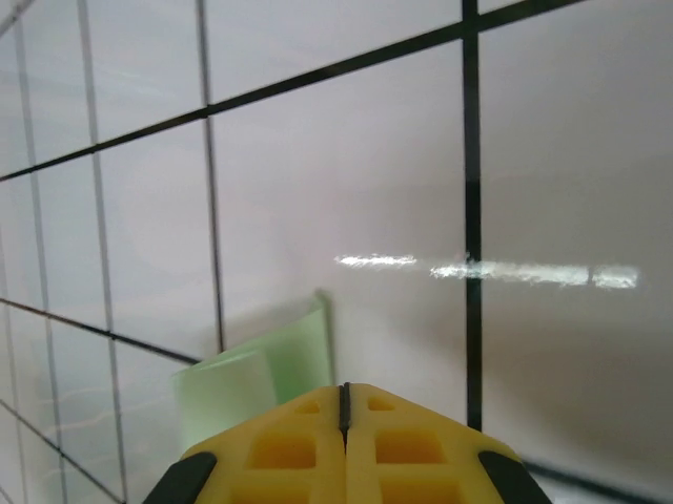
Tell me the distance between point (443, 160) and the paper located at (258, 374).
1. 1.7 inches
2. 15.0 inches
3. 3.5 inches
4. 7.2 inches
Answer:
3. 3.5 inches
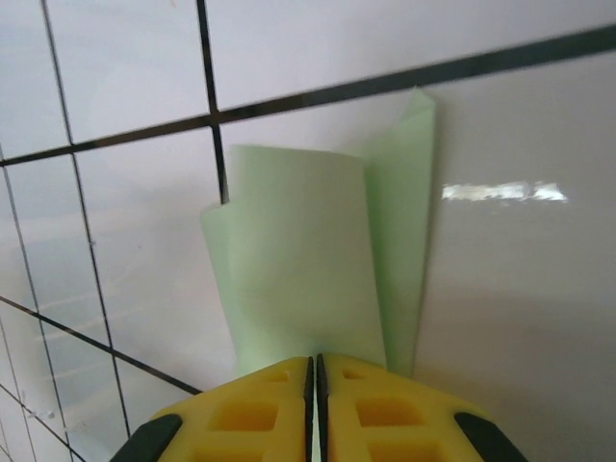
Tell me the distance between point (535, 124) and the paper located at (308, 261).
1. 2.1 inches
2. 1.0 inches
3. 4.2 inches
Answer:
1. 2.1 inches
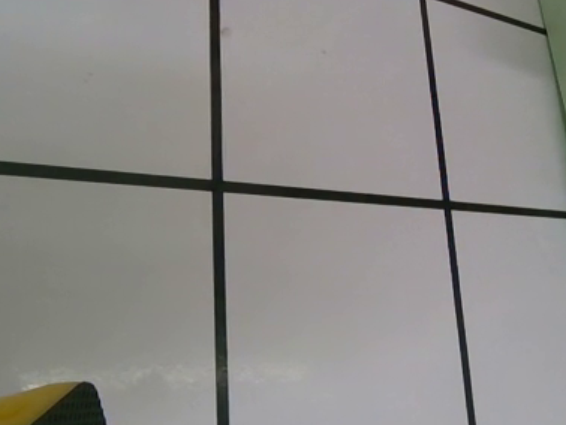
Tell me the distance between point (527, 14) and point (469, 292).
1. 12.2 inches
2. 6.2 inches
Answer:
2. 6.2 inches
